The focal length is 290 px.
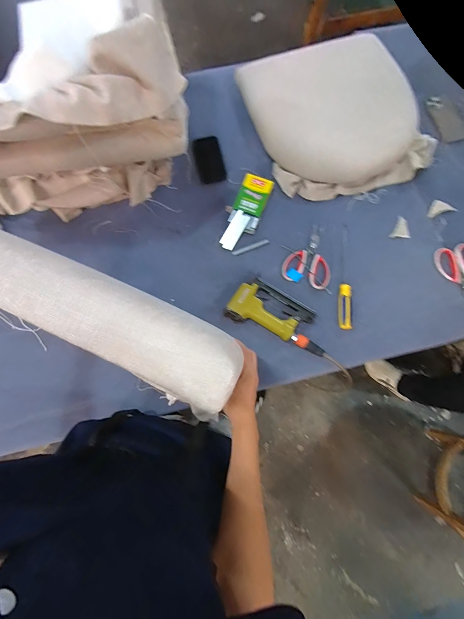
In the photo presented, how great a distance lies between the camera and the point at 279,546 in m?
1.264

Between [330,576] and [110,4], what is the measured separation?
1880 mm

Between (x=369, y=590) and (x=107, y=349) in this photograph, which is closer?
(x=107, y=349)

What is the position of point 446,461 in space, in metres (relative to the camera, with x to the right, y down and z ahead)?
(0.874, 0.620, 1.170)

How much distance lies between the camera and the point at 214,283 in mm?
742

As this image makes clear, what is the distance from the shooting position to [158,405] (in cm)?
66.5

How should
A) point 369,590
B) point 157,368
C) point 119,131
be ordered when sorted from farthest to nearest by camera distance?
point 369,590 > point 119,131 > point 157,368

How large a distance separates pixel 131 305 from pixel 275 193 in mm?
643

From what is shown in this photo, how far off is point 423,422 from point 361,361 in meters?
1.045

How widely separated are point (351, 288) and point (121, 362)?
644 mm

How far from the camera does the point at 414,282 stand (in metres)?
0.751

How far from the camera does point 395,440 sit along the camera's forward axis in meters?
1.326

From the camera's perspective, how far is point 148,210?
785 millimetres

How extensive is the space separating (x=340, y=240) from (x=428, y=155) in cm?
36.4

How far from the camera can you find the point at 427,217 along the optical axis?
80.2 centimetres

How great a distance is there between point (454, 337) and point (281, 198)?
574 mm

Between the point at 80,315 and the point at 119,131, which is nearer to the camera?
the point at 80,315

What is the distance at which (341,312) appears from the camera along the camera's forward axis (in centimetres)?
71.9

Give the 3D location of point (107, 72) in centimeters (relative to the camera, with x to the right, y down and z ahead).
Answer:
(-17.8, -34.0, 41.1)

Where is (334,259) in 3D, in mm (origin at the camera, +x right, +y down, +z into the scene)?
(271, -132, 763)

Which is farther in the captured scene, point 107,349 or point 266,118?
point 266,118

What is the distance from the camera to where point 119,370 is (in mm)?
709

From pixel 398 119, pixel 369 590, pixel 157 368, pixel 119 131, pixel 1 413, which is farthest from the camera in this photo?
pixel 369 590
